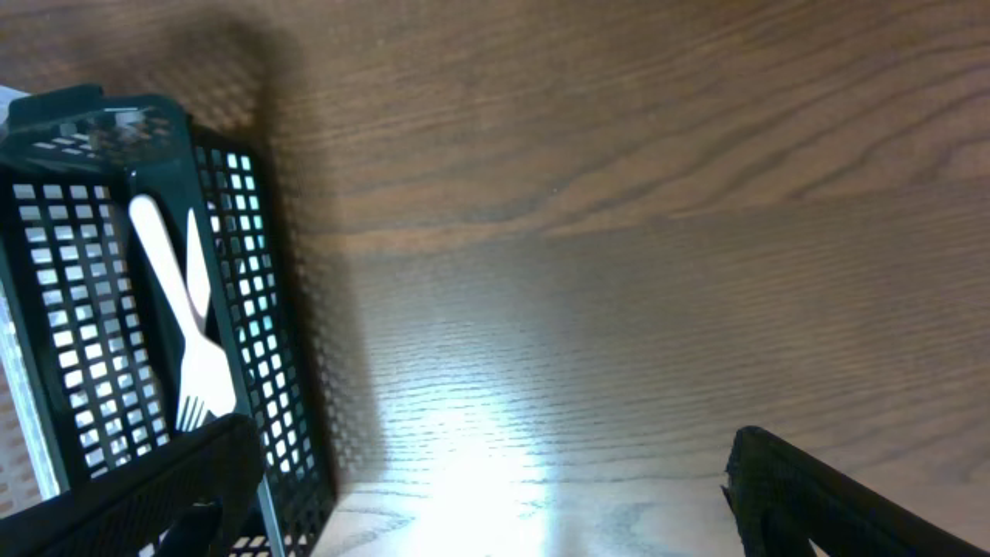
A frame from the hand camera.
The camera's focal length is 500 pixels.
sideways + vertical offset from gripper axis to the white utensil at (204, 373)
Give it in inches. Move 7.6 in left and 5.0 in down.
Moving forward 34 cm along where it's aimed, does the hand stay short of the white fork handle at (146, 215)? No.
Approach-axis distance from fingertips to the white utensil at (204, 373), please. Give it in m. 0.205 m forward.
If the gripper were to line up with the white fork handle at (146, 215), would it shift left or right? Left.
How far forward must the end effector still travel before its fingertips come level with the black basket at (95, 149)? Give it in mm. 221 mm more.
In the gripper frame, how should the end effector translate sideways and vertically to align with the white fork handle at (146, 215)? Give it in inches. Shift 9.2 in left and 1.2 in down.
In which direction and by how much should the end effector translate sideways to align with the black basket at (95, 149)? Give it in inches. Around 9.1 in left.
